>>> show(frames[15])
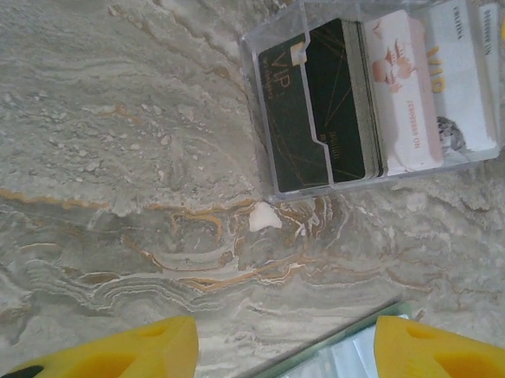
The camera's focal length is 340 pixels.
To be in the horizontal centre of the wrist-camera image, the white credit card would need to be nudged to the left.
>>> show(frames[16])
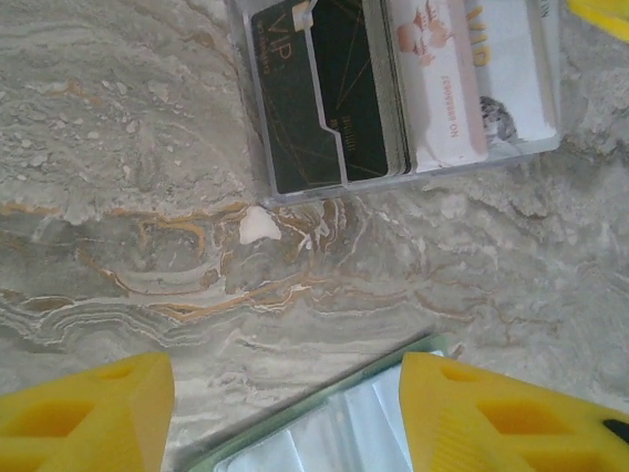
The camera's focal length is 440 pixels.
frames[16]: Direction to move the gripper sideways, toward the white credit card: right.
